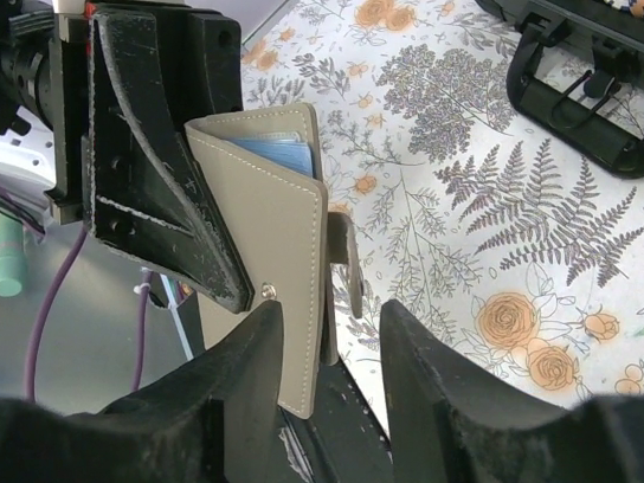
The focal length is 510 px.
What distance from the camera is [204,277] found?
0.707 feet

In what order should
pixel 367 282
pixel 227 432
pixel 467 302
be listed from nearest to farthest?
1. pixel 227 432
2. pixel 467 302
3. pixel 367 282

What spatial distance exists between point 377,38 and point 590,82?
23.7 cm

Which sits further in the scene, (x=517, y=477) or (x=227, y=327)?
(x=227, y=327)

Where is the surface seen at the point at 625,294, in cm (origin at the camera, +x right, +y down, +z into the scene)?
(18.5, 3.2, 30.6)

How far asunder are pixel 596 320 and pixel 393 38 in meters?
0.331

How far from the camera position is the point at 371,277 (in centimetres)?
40.9

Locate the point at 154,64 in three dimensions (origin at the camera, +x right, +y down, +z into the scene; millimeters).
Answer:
(-65, -68, 199)

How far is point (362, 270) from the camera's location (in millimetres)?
415

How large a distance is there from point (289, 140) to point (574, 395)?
9.27 inches

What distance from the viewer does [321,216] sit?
0.165m

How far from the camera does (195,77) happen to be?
221 mm

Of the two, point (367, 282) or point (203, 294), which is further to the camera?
point (367, 282)

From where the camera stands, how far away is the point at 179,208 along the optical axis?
0.211 meters

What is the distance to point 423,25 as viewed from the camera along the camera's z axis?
490 millimetres

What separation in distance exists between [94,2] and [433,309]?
0.279 metres

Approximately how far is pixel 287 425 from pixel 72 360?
31.2 centimetres

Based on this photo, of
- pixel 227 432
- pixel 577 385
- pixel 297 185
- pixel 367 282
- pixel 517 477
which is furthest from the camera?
pixel 367 282

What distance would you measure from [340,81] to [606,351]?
1.158 ft

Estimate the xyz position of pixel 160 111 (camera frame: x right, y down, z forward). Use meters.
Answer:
(-0.063, -0.050, 0.201)

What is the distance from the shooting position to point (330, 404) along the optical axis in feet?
1.262

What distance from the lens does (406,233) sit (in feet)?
1.337

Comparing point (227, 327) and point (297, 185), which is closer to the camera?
point (297, 185)
